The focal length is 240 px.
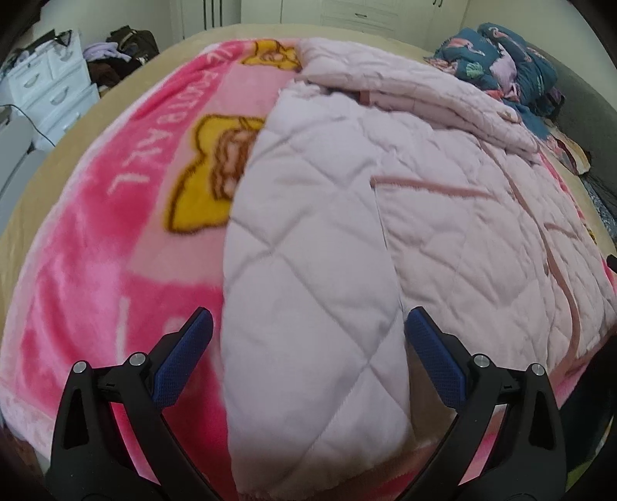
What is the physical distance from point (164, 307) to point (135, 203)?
103mm

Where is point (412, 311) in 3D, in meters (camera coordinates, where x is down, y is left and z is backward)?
(0.032, -0.051, -0.105)

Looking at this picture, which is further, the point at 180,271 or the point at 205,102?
the point at 205,102

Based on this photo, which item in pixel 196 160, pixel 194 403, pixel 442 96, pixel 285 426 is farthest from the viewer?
pixel 442 96

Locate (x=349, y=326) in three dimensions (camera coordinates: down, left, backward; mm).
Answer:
(34, -18, -96)

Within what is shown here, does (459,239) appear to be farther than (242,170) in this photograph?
No

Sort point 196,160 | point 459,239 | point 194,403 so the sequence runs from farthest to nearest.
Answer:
1. point 196,160
2. point 459,239
3. point 194,403

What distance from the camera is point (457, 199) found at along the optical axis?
161 mm

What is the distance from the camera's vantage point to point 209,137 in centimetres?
21.3

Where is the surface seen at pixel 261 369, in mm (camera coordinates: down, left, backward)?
(47, 18, -80)

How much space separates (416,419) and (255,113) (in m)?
0.318

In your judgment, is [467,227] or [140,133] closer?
[467,227]

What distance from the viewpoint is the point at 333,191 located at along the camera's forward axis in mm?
151

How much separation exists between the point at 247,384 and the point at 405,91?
33.6 cm

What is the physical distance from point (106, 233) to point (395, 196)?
0.223m

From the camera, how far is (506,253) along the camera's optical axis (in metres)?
0.133

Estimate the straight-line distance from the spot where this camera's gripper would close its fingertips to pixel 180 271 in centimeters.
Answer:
8.4

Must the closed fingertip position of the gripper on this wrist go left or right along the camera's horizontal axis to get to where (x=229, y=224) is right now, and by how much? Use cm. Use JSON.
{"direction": "left", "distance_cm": 4.6}

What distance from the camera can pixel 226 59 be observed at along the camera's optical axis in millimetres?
358

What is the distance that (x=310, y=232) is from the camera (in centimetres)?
12.5

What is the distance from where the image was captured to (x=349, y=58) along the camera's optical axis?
0.873 ft

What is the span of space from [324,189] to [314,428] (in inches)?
5.22

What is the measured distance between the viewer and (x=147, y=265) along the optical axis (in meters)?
0.132

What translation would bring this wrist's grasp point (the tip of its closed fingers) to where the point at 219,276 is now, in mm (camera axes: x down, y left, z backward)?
(-15, 54, -9)

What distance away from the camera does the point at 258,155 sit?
17.0 centimetres

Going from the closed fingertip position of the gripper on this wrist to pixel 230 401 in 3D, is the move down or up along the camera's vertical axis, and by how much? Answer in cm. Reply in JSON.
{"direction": "down", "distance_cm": 2.7}

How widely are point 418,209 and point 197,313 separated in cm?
14.9
